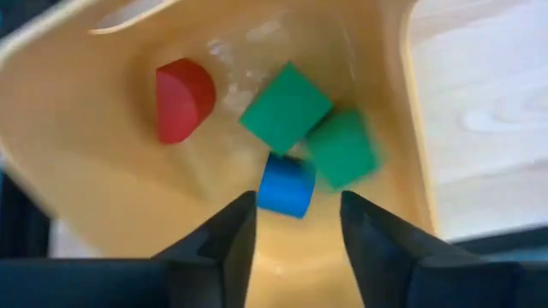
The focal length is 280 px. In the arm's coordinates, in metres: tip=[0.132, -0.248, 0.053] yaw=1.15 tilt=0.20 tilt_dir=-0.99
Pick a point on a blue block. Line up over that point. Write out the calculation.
Blue block: at (287, 186)
Going straight down, the gripper lands at: (304, 152)
Error right in the image ≈ -0.008 m
Error up in the image ≈ -0.017 m
Image right, in the arm's axes = (cos(yaw), sin(yaw)) = (cos(1.15), sin(1.15)) = (0.408, 0.913)
Image up, in the arm's axes = (-sin(yaw), cos(yaw)) = (-0.913, 0.408)
Move = error right × image right + error up × image up = -0.008 × (0.408, 0.913) + (-0.017) × (-0.913, 0.408) = (0.012, -0.014) m
New position = tip + move = (0.132, -0.248) + (0.012, -0.014) = (0.144, -0.262) m
Length of the move = √(0.012² + (-0.014)²) = 0.018 m
Lined up to begin with (within 0.02 m)? 0.018 < 0.02, so yes
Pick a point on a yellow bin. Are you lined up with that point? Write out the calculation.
Yellow bin: at (104, 205)
Going straight down, the gripper lands at: (304, 152)
Error right in the image ≈ -0.090 m
Error up in the image ≈ -0.010 m
Image right, in the arm's axes = (cos(yaw), sin(yaw)) = (cos(1.15), sin(1.15)) = (0.408, 0.913)
Image up, in the arm's axes = (-sin(yaw), cos(yaw)) = (-0.913, 0.408)
Move = error right × image right + error up × image up = -0.090 × (0.408, 0.913) + (-0.010) × (-0.913, 0.408) = (-0.028, -0.086) m
New position = tip + move = (0.132, -0.248) + (-0.028, -0.086) = (0.104, -0.334) m
Length of the move = √((-0.028)² + (-0.086)²) = 0.090 m
Lined up (within 0.02 m)? 0.090 ≥ 0.02, so no
